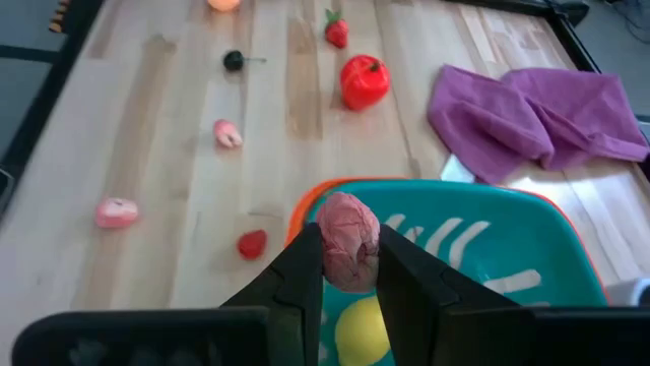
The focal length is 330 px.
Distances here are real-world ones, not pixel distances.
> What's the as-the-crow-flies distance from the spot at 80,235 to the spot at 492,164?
approx. 427 mm
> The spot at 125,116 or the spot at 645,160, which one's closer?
the spot at 125,116
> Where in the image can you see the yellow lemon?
363,329
